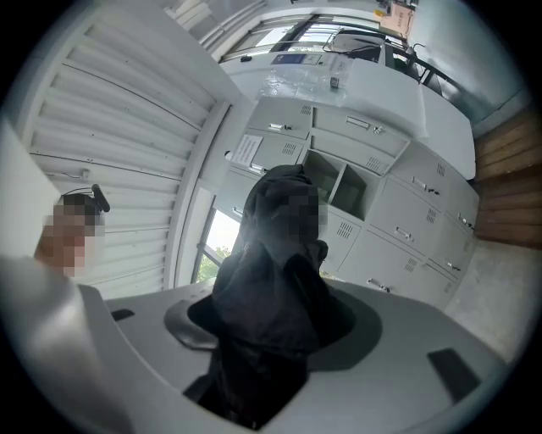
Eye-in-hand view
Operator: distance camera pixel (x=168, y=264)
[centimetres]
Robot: 165.0cm
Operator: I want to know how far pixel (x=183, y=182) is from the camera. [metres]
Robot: 1.485m
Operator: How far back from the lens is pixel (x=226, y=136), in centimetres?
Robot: 141.3cm
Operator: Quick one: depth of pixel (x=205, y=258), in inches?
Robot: 75.2in
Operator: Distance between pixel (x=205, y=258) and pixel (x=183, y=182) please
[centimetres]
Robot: 123.4cm
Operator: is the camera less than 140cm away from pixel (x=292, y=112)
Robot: Yep
